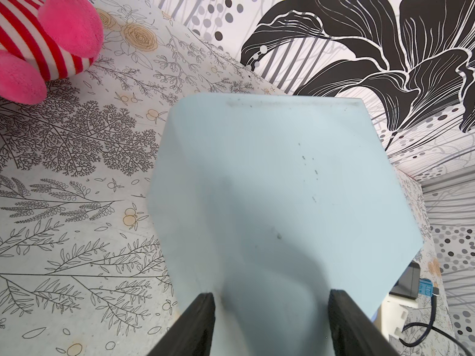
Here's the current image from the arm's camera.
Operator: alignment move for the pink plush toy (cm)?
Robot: 17.5 centimetres to the left, 10.9 centimetres up
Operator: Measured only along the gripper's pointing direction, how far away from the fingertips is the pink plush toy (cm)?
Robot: 12.3 centimetres
